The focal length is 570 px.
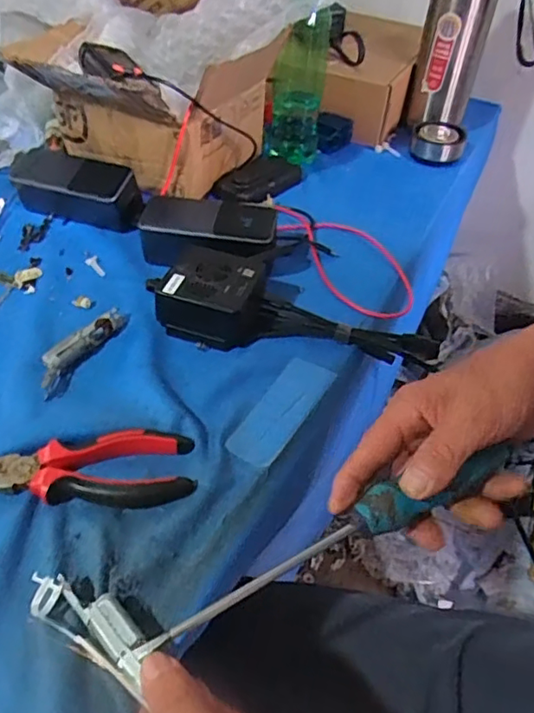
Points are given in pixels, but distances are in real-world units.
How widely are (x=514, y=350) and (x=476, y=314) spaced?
2.389 ft

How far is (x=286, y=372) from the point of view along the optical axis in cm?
48.1

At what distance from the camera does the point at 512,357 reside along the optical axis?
340 mm

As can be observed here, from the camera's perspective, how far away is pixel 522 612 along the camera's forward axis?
963mm

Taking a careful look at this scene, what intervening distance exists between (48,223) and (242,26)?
0.294 m

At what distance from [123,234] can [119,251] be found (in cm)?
3.0

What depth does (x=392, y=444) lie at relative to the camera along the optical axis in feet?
1.153

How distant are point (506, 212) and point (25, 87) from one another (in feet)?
2.501

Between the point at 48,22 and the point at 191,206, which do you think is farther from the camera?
the point at 48,22

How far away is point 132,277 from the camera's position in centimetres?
55.6

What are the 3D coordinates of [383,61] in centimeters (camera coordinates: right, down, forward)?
(15.3, -38.9, 75.6)

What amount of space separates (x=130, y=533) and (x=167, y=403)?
0.110 meters

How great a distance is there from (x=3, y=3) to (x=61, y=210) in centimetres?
31.0

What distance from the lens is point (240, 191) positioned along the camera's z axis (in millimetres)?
646

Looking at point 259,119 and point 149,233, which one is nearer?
point 149,233

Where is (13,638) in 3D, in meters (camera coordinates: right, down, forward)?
(-0.145, 0.161, 0.326)

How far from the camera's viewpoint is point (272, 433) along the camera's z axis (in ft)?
1.438

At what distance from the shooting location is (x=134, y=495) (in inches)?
15.28

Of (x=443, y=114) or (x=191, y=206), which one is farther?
(x=443, y=114)

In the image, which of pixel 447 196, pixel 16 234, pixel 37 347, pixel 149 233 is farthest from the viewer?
pixel 447 196

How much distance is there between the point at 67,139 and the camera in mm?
670

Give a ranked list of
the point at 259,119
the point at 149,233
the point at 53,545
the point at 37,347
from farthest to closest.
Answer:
the point at 259,119 > the point at 149,233 > the point at 37,347 > the point at 53,545

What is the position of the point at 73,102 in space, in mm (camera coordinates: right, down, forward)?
(-214, -282, 627)
